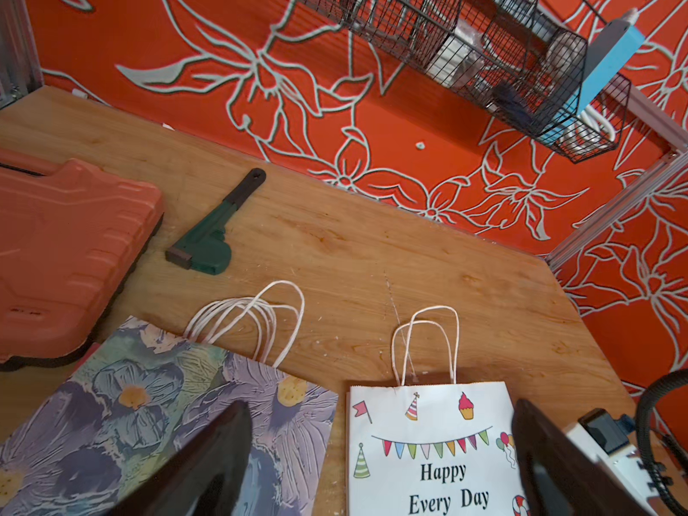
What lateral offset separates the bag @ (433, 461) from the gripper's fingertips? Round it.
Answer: 6 centimeters to the right
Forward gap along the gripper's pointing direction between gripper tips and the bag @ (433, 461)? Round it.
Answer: around 12 centimeters
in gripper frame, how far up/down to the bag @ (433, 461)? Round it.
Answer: 24 centimeters down
